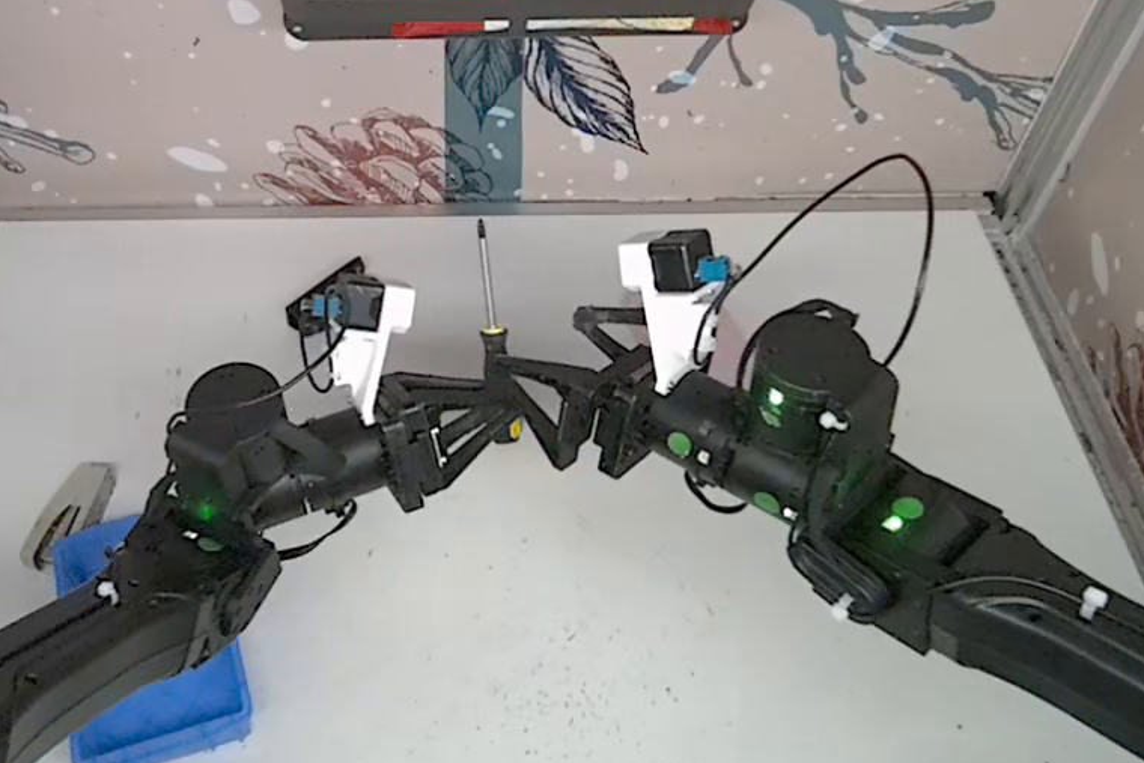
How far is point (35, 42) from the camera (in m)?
1.11
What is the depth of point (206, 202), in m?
1.27
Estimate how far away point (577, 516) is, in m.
0.99
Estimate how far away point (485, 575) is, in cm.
95.3
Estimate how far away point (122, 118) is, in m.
1.18
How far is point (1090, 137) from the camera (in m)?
1.15
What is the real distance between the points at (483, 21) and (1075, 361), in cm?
74.3
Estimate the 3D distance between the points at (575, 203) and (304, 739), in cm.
67.2
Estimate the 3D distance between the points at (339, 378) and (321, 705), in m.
0.33
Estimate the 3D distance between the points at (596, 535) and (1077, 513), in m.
0.45
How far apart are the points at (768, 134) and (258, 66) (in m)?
0.56
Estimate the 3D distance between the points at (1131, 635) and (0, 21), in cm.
105.2
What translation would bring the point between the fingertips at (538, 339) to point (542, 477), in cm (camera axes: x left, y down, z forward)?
0.3, 8.2, -6.1
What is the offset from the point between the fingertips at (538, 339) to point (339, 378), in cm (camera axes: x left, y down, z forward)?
13.0, 2.5, -2.1
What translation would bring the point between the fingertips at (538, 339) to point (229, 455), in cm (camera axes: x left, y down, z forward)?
18.3, 6.1, -11.5
